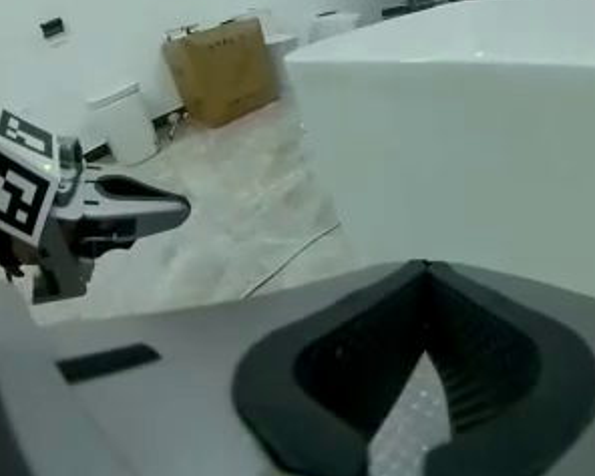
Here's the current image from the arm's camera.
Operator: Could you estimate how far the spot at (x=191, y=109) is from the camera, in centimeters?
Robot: Roughly 226.4 cm
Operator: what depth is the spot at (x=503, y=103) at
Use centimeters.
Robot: Roughly 19.3 cm
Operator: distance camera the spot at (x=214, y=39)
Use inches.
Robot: Roughly 67.2 in
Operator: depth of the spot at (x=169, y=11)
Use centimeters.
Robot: Roughly 207.2 cm
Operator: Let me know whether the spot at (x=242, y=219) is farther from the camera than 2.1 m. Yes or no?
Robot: No
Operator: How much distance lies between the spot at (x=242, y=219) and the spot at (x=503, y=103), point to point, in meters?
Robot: Roughly 1.010 m
